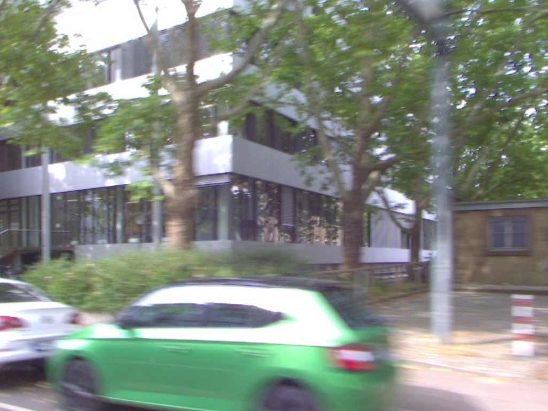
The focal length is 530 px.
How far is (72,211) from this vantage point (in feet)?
121

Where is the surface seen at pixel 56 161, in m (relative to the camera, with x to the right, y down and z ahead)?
(-13.49, -2.63, 32.59)

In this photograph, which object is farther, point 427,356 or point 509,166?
point 509,166

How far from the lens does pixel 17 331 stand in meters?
6.44

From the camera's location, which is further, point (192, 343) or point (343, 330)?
point (192, 343)

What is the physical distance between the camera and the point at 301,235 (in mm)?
31337

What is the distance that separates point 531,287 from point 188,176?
48.6ft

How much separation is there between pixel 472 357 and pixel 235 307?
14.9ft

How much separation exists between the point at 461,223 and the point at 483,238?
1089 millimetres

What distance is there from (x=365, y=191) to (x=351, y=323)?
1527 cm

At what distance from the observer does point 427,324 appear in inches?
441

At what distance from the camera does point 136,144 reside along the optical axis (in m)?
13.2

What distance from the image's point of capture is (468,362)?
747 centimetres

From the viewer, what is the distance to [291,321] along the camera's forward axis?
4321 millimetres

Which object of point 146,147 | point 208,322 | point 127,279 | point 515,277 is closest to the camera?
point 208,322

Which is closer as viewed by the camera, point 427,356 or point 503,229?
point 427,356

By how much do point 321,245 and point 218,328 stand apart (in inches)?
1124

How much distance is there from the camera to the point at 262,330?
14.5ft

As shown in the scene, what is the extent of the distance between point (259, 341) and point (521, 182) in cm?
3279

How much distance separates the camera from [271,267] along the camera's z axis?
10.1 m

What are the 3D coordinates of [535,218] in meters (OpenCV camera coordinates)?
(10.12, 0.54, 20.74)

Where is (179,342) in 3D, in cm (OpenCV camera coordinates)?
(-87, 121, 470)

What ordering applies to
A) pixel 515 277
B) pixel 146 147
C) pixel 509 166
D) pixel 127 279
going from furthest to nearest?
pixel 509 166 → pixel 515 277 → pixel 146 147 → pixel 127 279
